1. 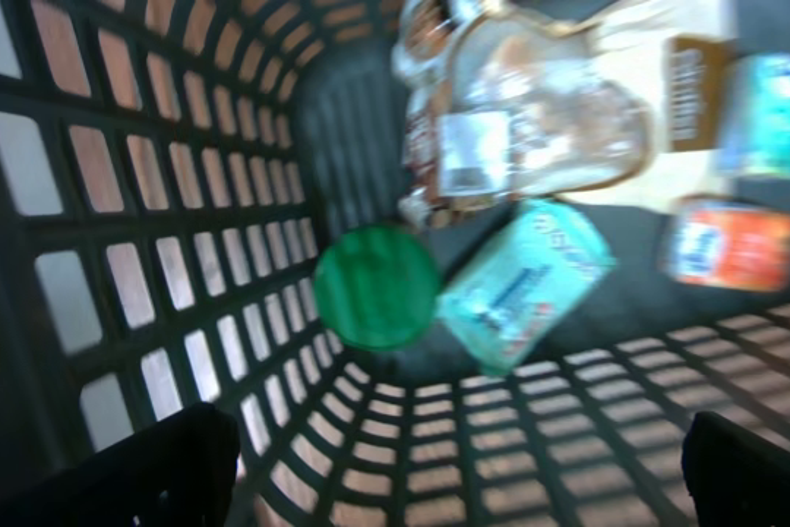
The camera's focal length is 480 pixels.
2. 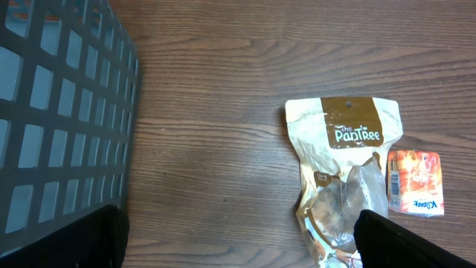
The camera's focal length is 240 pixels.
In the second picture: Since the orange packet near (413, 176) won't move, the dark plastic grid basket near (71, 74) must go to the right in the image to meet it.
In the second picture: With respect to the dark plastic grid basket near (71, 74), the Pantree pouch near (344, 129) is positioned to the right in the frame.
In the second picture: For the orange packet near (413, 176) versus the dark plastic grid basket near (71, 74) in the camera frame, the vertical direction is down.
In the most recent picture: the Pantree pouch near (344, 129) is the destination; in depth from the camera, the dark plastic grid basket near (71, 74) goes farther
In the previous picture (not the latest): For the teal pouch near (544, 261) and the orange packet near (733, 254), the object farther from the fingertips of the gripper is the orange packet.
